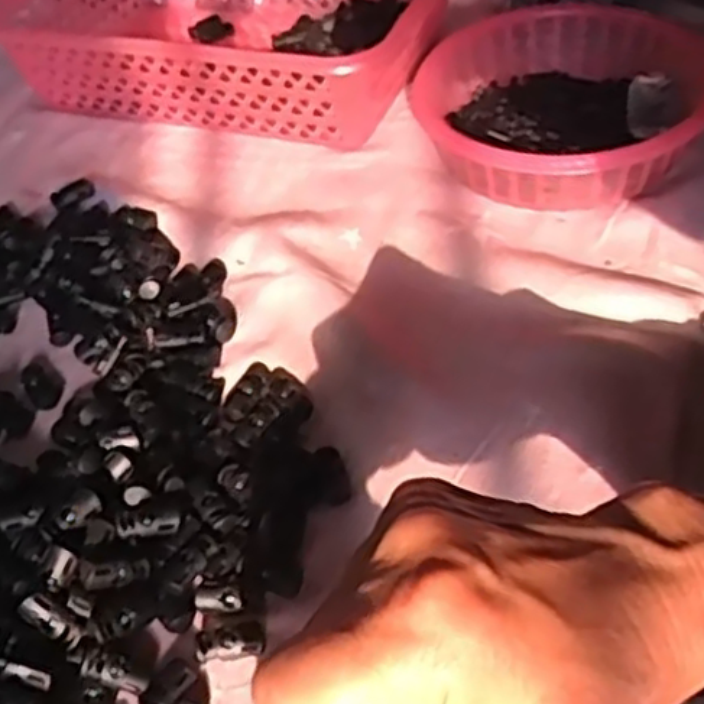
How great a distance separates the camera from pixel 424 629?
19.9 cm

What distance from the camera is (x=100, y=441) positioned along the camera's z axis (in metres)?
0.415

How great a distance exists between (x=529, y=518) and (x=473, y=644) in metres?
0.059

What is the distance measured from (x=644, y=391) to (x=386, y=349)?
12.4 cm

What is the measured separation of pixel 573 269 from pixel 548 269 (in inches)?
0.50

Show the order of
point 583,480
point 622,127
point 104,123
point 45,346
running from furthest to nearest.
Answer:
point 104,123 → point 622,127 → point 45,346 → point 583,480

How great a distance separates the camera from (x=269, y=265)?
0.509 m

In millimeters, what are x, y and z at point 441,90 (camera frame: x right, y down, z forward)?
(56, -162, 588)

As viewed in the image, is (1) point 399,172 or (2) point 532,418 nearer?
(2) point 532,418

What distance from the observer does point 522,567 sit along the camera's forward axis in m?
0.220

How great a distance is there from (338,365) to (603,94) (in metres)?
0.265

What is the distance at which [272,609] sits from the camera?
36.9 centimetres

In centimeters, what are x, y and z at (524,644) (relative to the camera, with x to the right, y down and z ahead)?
(3.9, 6.6, 20.4)

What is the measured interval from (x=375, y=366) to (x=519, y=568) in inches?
9.47

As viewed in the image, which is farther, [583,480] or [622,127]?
[622,127]

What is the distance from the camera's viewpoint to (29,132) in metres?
0.643

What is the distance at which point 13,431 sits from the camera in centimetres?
45.0

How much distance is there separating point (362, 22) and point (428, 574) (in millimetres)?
523

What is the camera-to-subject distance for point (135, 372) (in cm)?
46.7

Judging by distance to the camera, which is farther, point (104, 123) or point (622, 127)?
point (104, 123)

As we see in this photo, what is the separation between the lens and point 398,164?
0.571m

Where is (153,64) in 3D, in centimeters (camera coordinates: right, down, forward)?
(-12.4, -17.8, 58.1)

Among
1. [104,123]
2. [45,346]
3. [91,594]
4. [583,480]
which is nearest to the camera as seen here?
[91,594]
